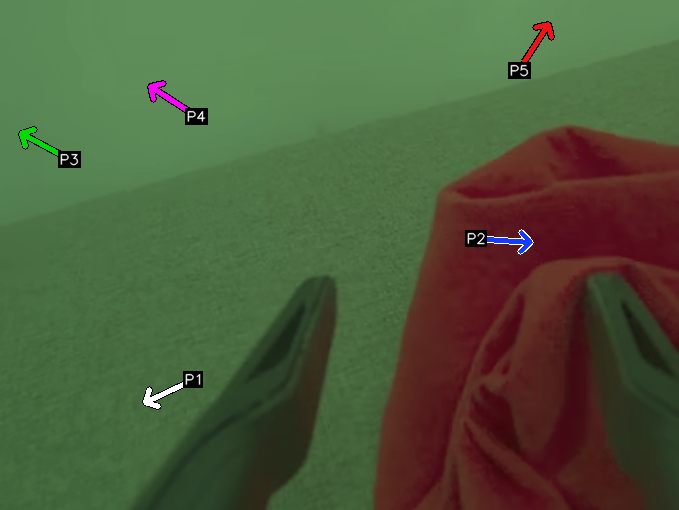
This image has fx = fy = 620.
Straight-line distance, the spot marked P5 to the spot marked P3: 40.1 centimetres.
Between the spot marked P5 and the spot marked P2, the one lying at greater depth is the spot marked P5.
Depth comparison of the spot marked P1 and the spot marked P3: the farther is the spot marked P3.
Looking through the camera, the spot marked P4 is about 45.4 centimetres away.
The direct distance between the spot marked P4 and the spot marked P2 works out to 38.1 centimetres.
